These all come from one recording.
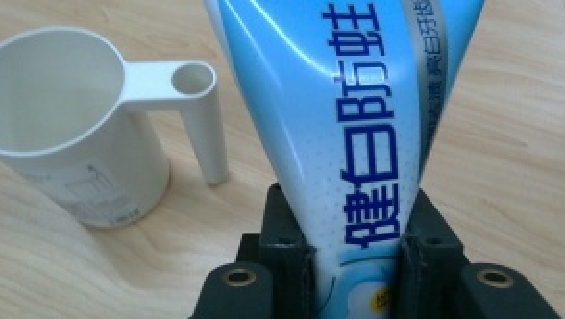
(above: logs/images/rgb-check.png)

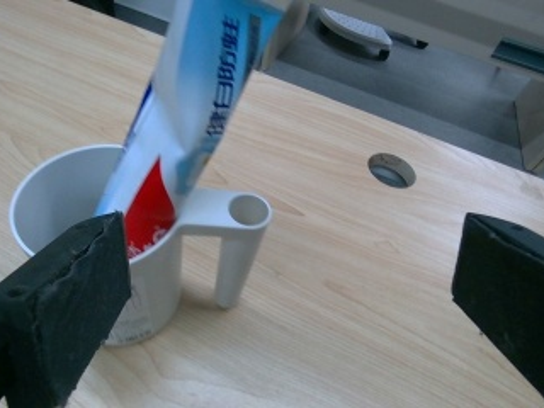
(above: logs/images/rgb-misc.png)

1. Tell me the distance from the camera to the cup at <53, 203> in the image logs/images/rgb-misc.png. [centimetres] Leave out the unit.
18.3
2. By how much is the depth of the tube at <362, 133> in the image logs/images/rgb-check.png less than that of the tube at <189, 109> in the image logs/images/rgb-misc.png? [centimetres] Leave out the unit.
5.9
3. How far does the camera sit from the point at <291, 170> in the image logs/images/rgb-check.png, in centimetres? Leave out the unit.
7.7
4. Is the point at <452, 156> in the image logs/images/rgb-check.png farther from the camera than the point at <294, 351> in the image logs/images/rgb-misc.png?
yes
